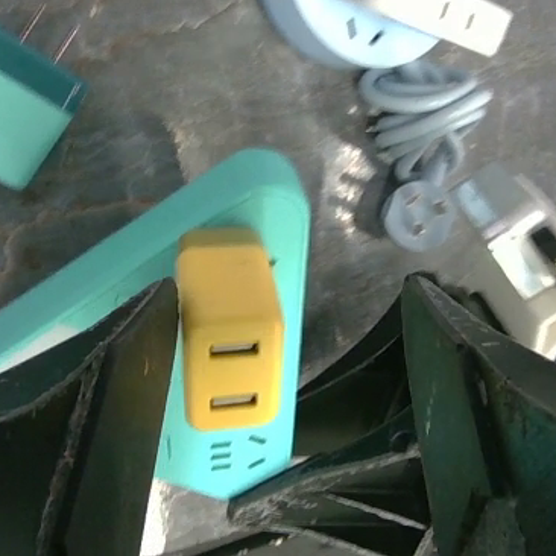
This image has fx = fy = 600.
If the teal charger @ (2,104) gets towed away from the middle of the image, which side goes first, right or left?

left

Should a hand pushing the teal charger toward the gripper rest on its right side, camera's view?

no

